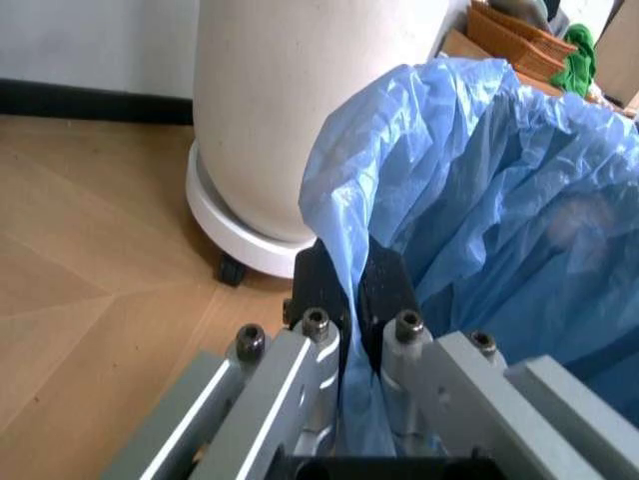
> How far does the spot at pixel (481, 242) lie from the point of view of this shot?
18.8 cm, roughly.
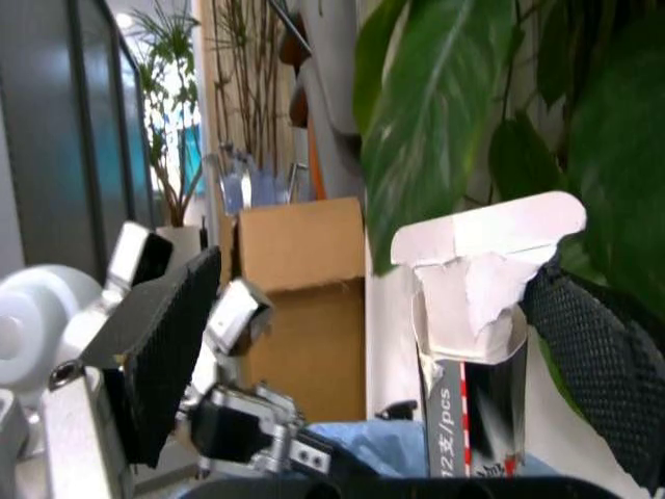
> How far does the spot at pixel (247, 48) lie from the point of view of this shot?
170.2 cm, roughly.
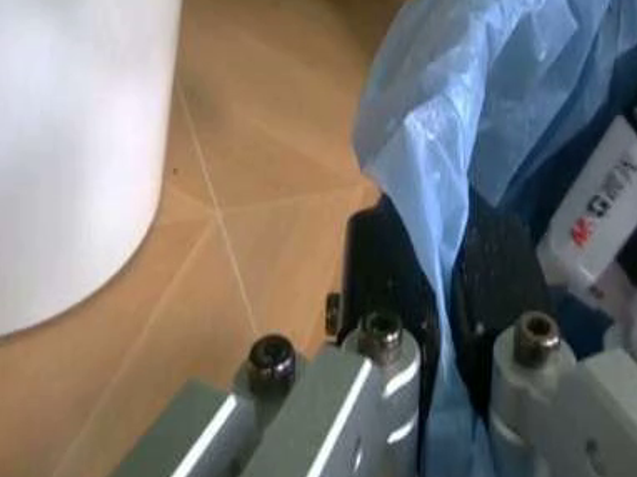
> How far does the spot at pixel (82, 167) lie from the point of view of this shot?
44.9 cm, roughly.
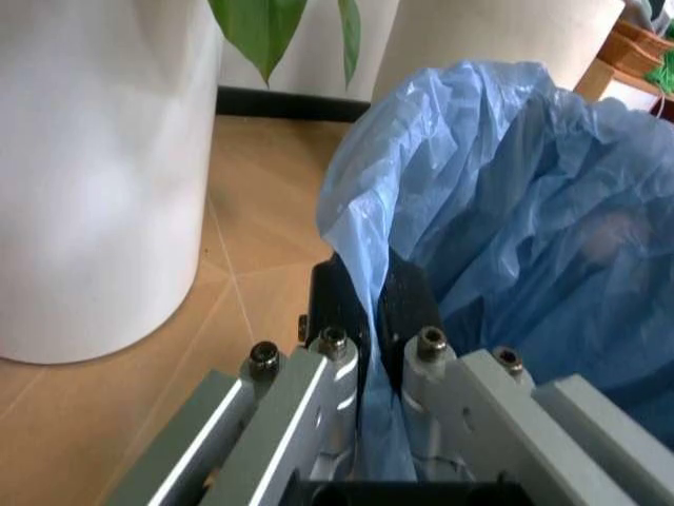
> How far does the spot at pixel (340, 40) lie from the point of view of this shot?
98.8 cm, roughly.
